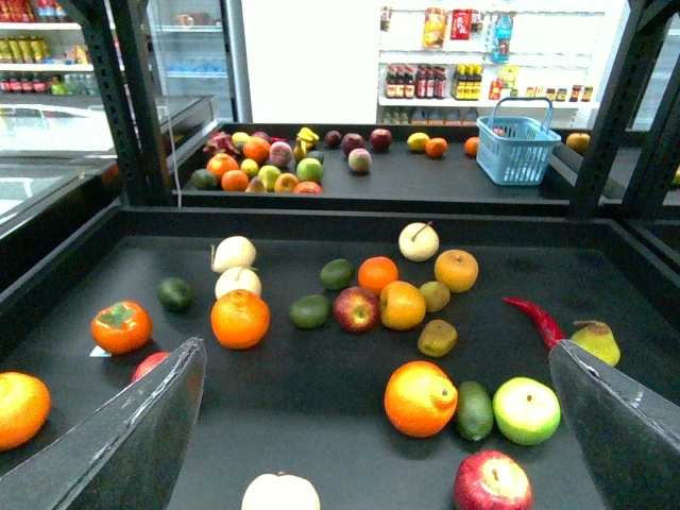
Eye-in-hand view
Depth-wise, which is further back, the dark green fruit near (173, 291) or the pear near (593, 337)?
The dark green fruit
In the real world, how wide is the dark green fruit near (173, 291), in millimetres?
66 mm
Which is farther away in this picture, the small blue basket or the red chilli?
The small blue basket
